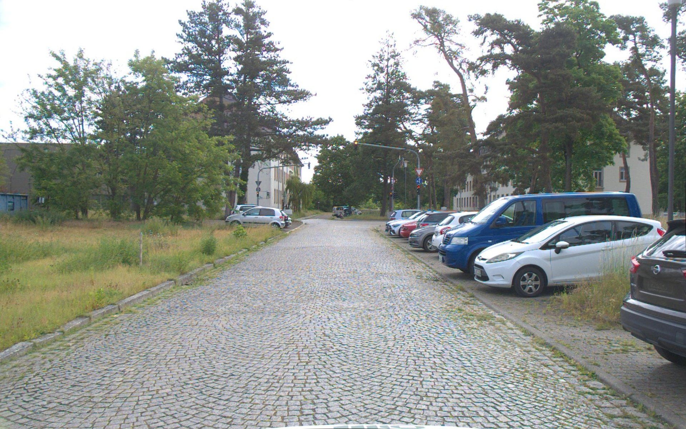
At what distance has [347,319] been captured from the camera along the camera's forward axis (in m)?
8.07

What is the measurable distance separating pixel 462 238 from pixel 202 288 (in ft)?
19.8

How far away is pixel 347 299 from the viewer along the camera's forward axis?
10.1 metres

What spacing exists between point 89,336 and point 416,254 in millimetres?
14520

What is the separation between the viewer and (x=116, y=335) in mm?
7272

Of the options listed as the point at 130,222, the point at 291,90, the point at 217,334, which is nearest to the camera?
the point at 217,334

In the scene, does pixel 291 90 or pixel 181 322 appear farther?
pixel 291 90

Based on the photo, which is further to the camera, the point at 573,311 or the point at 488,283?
the point at 488,283

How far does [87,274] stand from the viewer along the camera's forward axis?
11306 mm

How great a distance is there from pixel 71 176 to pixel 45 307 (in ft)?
96.2

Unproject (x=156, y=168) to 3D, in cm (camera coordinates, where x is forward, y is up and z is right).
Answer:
(3303, 231, -1102)

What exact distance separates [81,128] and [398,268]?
2668 centimetres

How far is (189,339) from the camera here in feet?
23.0

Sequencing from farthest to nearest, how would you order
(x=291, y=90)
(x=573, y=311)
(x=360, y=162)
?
1. (x=360, y=162)
2. (x=291, y=90)
3. (x=573, y=311)

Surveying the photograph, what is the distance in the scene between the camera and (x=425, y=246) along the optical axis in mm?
21964

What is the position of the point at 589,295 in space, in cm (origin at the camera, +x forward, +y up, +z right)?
(944, -132, 394)

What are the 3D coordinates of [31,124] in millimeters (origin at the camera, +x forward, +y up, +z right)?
(33888, 4823, -18633)

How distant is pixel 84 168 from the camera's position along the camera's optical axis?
116ft

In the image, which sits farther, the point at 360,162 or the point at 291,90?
the point at 360,162

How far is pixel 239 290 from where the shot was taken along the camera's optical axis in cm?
1111

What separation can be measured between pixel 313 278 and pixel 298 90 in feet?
166

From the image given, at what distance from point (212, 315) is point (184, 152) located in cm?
2597

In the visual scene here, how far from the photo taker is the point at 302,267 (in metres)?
15.1
